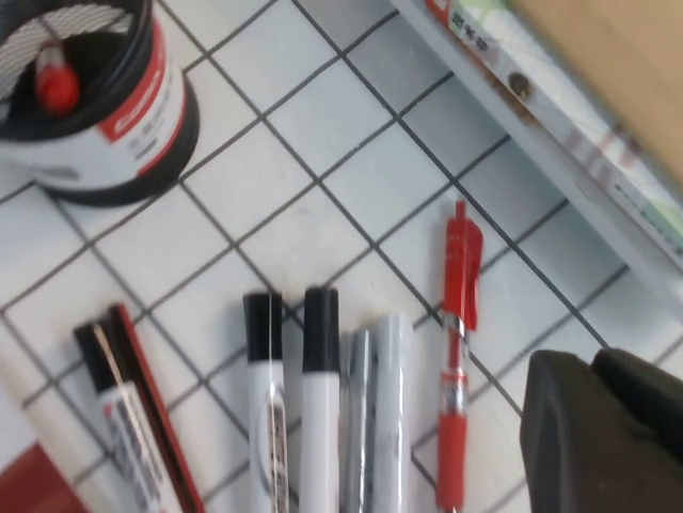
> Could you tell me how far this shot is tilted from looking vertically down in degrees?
11
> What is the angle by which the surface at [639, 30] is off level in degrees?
5
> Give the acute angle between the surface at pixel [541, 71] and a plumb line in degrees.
80
